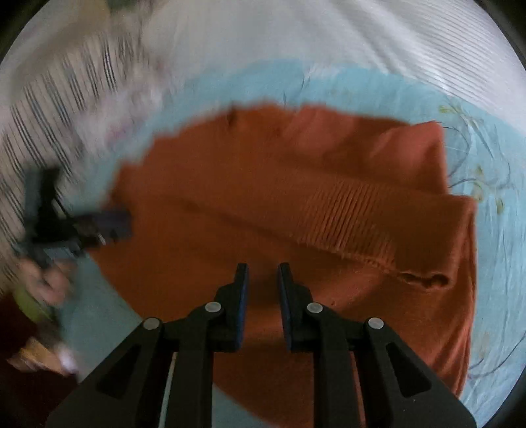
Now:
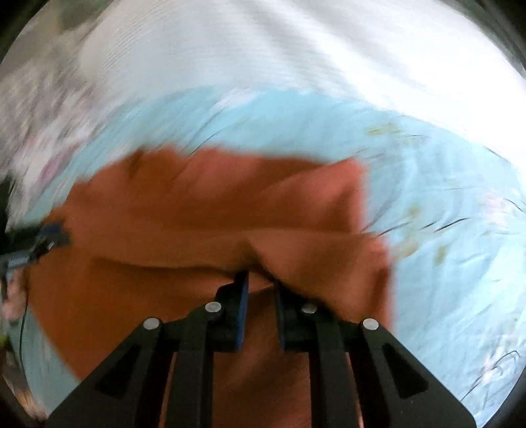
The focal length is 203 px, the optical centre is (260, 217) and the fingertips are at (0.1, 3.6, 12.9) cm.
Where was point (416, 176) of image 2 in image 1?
[479, 145]
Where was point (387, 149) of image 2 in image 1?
[456, 124]
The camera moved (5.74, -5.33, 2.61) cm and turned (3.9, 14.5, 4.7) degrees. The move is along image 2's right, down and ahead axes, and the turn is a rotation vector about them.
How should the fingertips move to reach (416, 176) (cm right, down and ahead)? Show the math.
In image 1: (479, 145)
Lens distortion: too large to triangulate
Depth by eye ≈ 16.8 cm
Right of the camera ≈ 16.8 cm
Down from the camera ≈ -4.4 cm
From the fingertips = (right, down, depth) - fingertips = (16.8, -4.4, 16.8) - (0.1, 3.6, 12.9) = (16.7, -8.0, 3.9) cm
Between the fingers? no
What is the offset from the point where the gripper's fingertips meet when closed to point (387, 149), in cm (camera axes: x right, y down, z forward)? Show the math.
In image 1: (456, 124)
Lens distortion: too large to triangulate
Depth by eye ≈ 19.8 cm
Right of the camera ≈ 15.1 cm
Down from the camera ≈ -8.1 cm
From the fingertips = (right, down, depth) - fingertips = (15.1, -8.1, 19.8) - (0.1, 3.6, 12.9) = (15.0, -11.7, 6.9) cm
Between the fingers? no
